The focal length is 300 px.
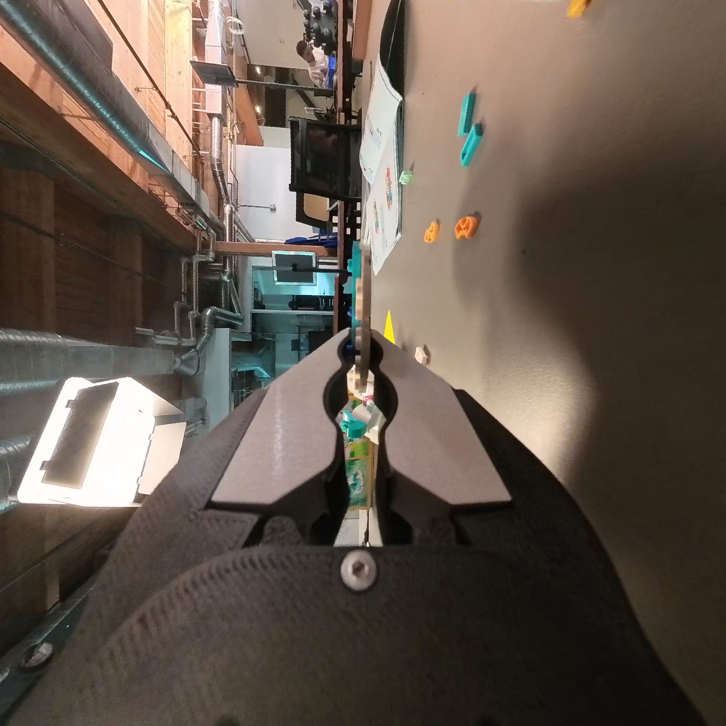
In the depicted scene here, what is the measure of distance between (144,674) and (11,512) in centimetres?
396.6

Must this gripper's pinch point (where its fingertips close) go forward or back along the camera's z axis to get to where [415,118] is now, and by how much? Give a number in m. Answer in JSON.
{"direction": "forward", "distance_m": 0.099}

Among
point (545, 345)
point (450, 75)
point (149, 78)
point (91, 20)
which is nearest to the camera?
point (545, 345)

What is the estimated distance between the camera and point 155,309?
14.366ft

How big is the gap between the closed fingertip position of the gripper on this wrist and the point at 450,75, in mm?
162

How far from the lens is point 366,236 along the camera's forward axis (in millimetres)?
567

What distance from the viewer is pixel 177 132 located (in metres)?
4.635

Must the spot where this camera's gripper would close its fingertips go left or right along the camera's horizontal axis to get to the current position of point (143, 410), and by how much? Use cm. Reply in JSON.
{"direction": "left", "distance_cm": 51.7}

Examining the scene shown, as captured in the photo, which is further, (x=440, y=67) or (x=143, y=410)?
(x=143, y=410)

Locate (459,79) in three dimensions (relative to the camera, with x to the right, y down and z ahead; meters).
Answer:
(0.052, -0.153, 0.164)

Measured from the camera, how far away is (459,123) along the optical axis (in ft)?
0.514

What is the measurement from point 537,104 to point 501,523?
0.424 ft

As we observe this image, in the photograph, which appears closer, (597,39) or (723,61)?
(723,61)

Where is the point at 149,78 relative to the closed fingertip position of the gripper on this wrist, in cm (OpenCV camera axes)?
(-252.5, -334.4, 344.4)

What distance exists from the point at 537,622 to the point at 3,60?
4.539m

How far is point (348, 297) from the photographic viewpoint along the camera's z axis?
2908 mm

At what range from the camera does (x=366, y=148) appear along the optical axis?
1.341 feet

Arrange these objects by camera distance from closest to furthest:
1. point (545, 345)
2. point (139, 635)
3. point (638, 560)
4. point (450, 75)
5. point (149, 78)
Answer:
point (139, 635) → point (638, 560) → point (545, 345) → point (450, 75) → point (149, 78)

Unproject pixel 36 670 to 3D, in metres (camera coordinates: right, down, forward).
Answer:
(-1.265, 1.191, 1.181)

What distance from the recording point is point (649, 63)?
2.59 inches

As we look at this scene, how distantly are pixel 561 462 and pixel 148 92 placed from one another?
5892 millimetres

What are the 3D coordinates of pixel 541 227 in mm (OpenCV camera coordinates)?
(58, -44, 100)

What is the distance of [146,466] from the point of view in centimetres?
72.9

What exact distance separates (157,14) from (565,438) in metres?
7.691

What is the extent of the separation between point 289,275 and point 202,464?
7.568 ft

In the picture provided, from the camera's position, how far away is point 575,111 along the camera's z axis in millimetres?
86

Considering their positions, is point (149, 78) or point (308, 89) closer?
point (308, 89)
